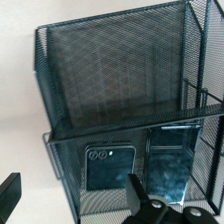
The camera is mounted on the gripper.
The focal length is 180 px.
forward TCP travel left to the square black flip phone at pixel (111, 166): 10 cm
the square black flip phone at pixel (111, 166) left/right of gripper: right
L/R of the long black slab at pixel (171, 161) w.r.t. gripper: right
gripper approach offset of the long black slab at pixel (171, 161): 10 cm
